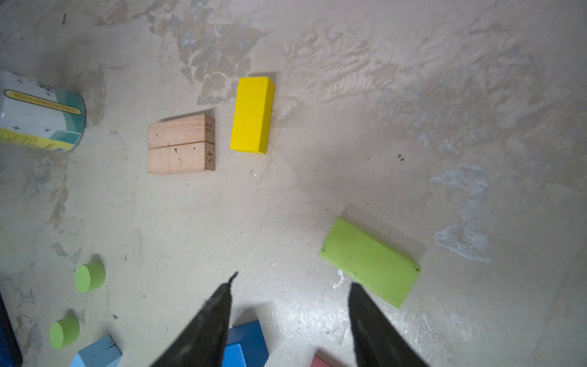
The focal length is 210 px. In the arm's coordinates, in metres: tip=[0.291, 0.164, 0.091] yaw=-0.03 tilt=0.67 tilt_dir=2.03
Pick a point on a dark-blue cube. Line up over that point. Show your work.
Dark-blue cube: at (245, 352)
Spot straight below the gripper: (321, 258)
Error right in the picture: about -0.054 m
Error up in the picture: about -0.063 m
Picture right, in the arm's axes = (cos(yaw), sin(yaw)) = (cos(-0.03), sin(-0.03)) = (1.000, -0.030)
Picture up, in the arm's axes = (-sin(yaw), cos(yaw)) = (0.030, 1.000)
Move = error right * picture right + error up * picture up = -0.054 * (1.000, -0.030) + (-0.063) * (0.030, 1.000) = (-0.056, -0.061) m
Goal = tip + move = (0.291, 0.164) + (-0.056, -0.061) = (0.235, 0.103) m
Length of the move = sqrt((-0.056)^2 + (-0.061)^2) = 0.083 m
Lined up before the move (within 0.02 m)? 0.083 >= 0.02, so no
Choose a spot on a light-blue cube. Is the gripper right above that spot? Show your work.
Light-blue cube: at (101, 354)
Spot straight below the gripper: (321, 258)
Error right in the picture: about -0.242 m
Error up in the picture: about -0.110 m
Picture right, in the arm's axes = (cos(yaw), sin(yaw)) = (cos(-0.03), sin(-0.03)) = (1.000, -0.030)
Picture up, in the arm's axes = (-sin(yaw), cos(yaw)) = (0.030, 1.000)
Move = error right * picture right + error up * picture up = -0.242 * (1.000, -0.030) + (-0.110) * (0.030, 1.000) = (-0.245, -0.103) m
Goal = tip + move = (0.291, 0.164) + (-0.245, -0.103) = (0.046, 0.061) m
Length of the move = sqrt((-0.245)^2 + (-0.103)^2) = 0.266 m
Lined up (within 0.02 m)? 0.266 >= 0.02, so no
